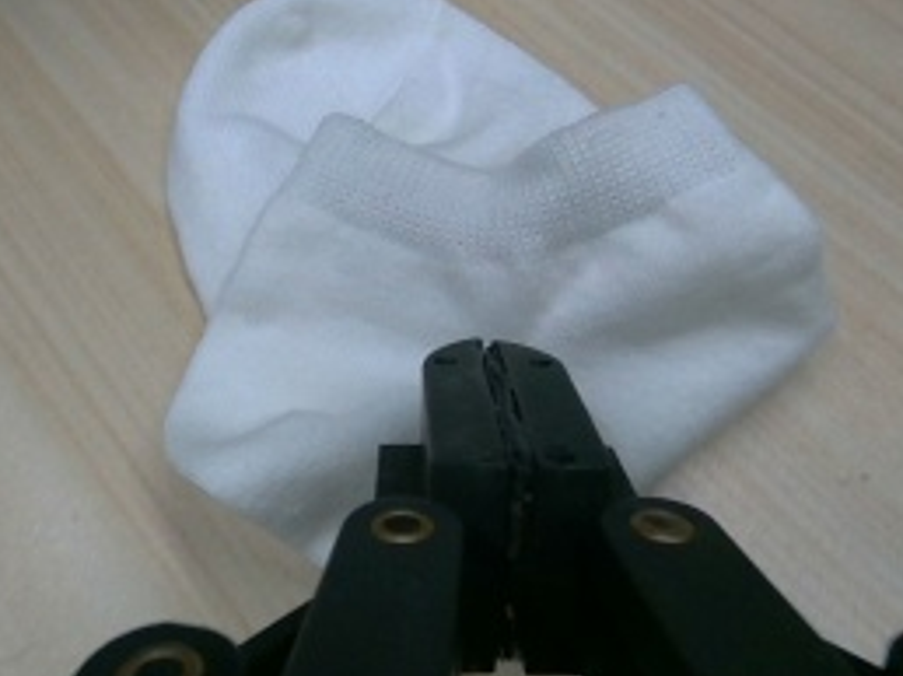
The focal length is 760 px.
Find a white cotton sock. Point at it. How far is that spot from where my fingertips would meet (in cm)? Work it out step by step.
Where the fingertips would meet: pixel (478, 401), depth ≈ 11.2 cm
White cotton sock: pixel (617, 253), depth ≈ 9.9 cm
Ahead = object depth − fingertip depth = 9.9 − 11.2 = -1.3 cm
Right of the fingertips ≈ 1.7 cm
Down from the fingertips ≈ -2.0 cm
Straight-line distance = √(ahead² + right² + down²) = √((-1.3)² + 1.7² + (-2.0)²) = 2.9 cm
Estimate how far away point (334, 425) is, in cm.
9.6
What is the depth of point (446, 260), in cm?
10.4
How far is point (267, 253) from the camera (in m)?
0.107
